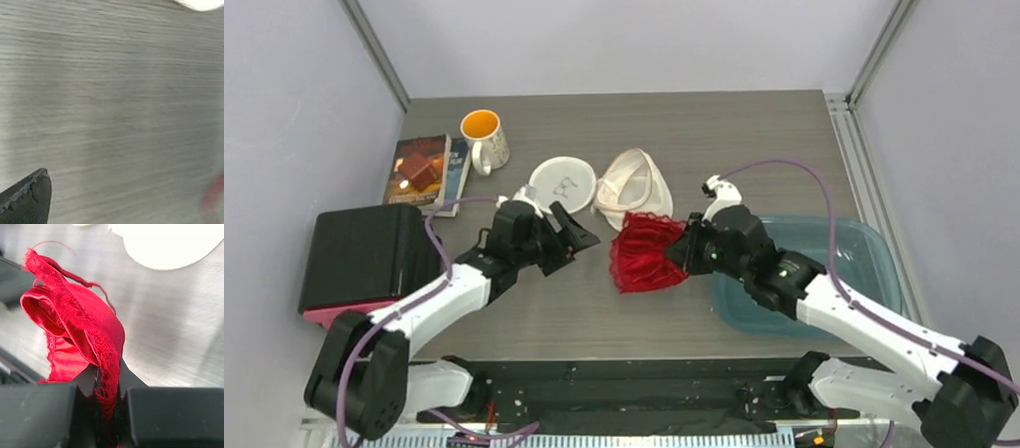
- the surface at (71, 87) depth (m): 0.231
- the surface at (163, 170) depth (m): 0.297
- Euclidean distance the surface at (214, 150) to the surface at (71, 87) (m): 0.153
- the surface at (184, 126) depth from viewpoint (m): 0.302
